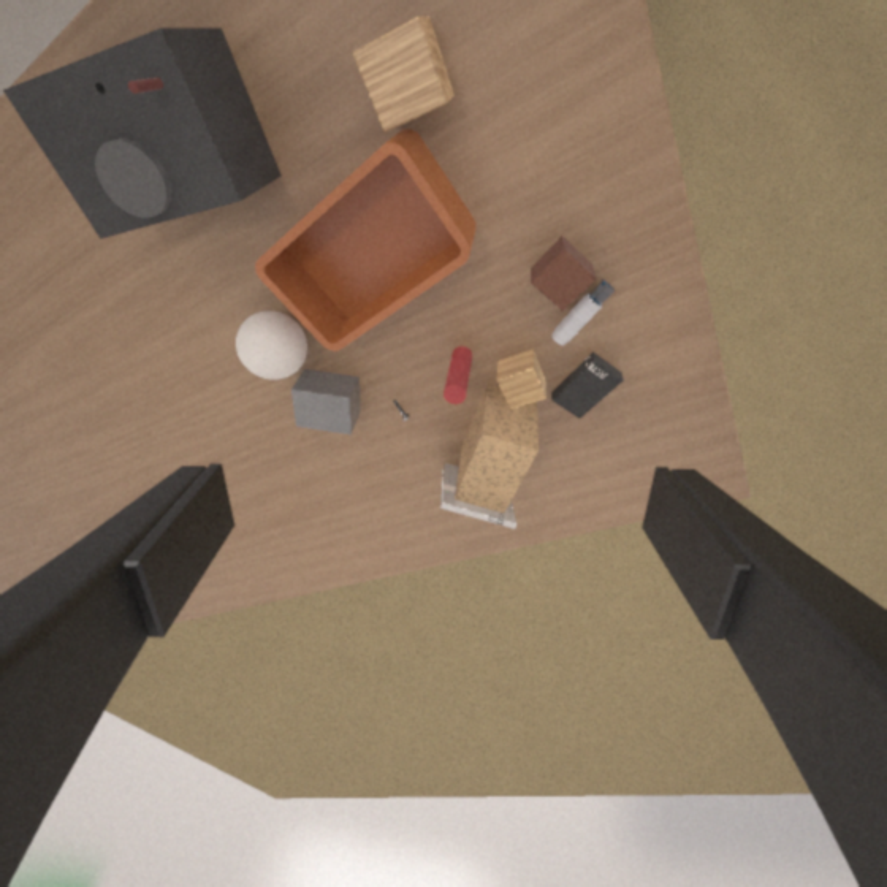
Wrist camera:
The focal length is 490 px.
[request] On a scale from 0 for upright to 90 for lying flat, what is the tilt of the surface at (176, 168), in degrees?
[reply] 90
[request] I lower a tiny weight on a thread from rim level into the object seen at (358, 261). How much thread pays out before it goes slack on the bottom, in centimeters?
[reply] 4.7
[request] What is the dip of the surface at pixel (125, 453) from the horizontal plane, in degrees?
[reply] 0
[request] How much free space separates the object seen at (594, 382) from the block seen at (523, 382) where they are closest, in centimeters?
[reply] 1.3
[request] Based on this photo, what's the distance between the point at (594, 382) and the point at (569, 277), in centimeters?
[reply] 10.4
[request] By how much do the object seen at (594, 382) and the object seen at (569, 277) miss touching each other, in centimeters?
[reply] 5.9
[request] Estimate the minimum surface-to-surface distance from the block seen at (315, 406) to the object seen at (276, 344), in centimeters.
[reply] 1.2
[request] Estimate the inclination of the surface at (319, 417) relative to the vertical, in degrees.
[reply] 90
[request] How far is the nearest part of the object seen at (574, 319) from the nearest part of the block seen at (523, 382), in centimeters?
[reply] 2.1
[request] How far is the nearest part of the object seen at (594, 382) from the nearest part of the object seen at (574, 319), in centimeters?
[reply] 2.5
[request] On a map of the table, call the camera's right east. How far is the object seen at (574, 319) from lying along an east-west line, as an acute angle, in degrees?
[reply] 57
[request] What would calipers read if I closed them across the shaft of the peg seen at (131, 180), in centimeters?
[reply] 4.2
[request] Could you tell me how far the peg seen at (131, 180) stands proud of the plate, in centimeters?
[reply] 0.6
